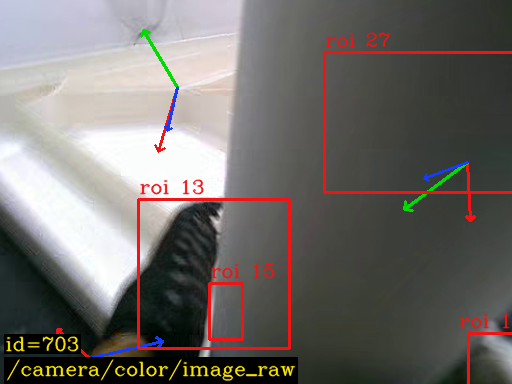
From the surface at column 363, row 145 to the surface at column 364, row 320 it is three centimetres.
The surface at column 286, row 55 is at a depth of five centimetres.
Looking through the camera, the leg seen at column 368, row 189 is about five centimetres away.
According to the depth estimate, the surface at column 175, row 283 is seven centimetres from the camera.
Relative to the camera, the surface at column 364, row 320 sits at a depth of six centimetres.
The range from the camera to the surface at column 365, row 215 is five centimetres.
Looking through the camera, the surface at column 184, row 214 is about eight centimetres away.
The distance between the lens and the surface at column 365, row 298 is six centimetres.
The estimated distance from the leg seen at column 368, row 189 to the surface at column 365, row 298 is two centimetres.
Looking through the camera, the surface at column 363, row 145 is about four centimetres away.
